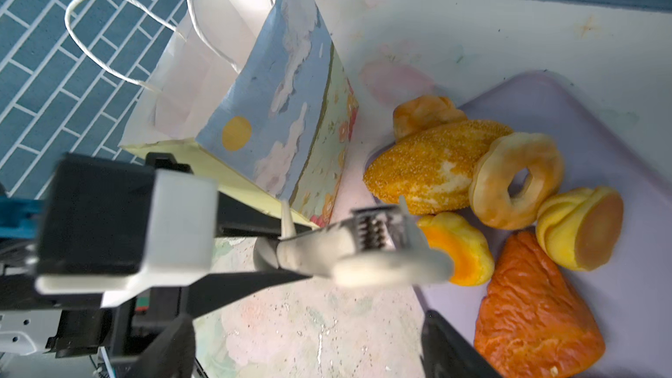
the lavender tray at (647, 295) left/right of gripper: right
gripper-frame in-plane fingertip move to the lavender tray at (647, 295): 330 mm right, 144 mm down
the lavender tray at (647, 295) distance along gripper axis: 129 mm
